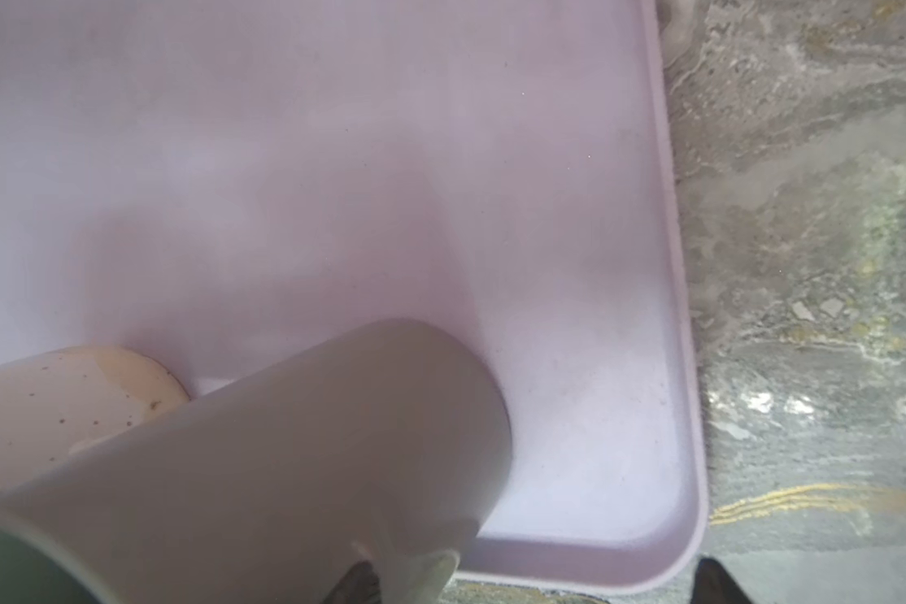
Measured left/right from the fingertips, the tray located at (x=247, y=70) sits 0.100 metres left.
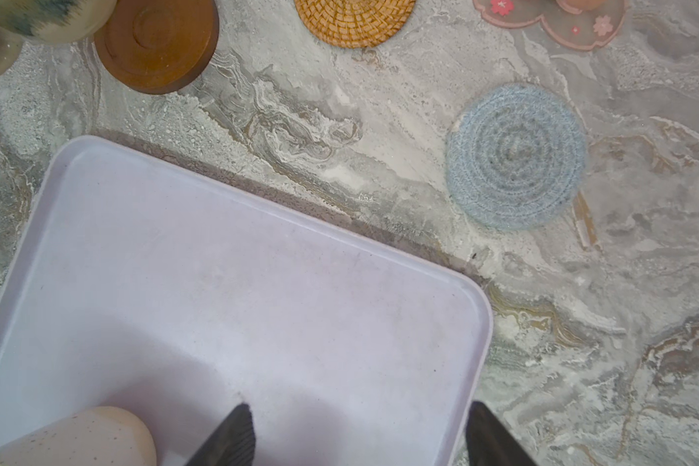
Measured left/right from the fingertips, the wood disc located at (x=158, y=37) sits 0.175 metres left.
